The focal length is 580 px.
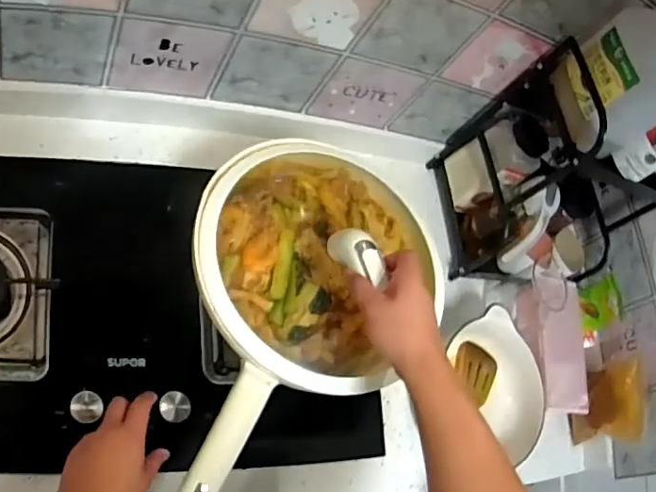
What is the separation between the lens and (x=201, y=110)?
81.1 centimetres

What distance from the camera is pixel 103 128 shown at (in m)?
0.757

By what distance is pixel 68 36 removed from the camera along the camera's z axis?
630mm

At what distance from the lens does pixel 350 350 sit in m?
0.658

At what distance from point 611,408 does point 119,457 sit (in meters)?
0.863

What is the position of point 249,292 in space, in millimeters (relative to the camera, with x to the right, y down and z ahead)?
(-86, 51, 633)

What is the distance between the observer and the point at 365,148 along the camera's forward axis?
961 mm

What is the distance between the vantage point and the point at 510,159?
86.2 cm

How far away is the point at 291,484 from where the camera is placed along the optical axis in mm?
707

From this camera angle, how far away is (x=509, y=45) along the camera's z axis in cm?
76.4

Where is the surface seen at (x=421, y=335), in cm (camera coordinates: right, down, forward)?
(8.3, 7.6, 50.1)

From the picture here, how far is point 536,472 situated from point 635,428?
223mm

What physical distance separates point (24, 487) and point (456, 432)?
488 millimetres

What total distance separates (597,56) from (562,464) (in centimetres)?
71.0

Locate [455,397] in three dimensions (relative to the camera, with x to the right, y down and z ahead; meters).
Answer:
(0.111, 0.121, 0.466)

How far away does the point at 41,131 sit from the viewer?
0.726 meters
